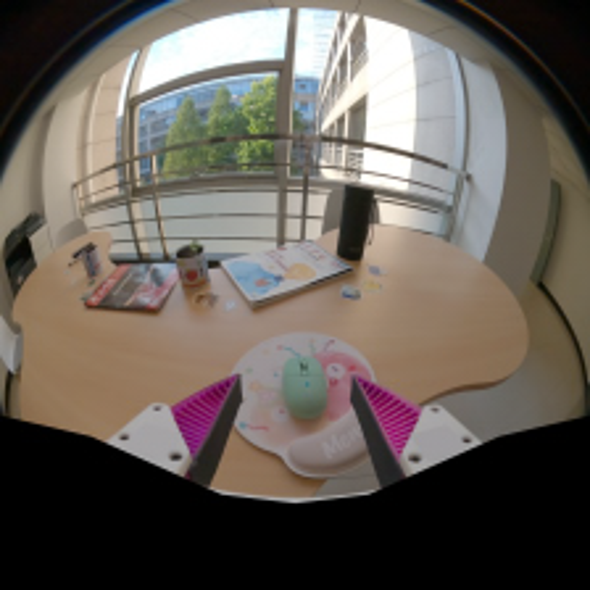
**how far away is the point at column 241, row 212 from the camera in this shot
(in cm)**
~179.0cm

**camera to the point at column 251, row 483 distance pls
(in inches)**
~7.8in

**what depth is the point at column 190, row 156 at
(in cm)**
~151.2cm

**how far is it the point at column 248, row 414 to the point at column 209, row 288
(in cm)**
~32.1cm

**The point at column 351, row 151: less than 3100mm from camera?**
yes

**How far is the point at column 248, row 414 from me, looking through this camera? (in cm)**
~27.4cm

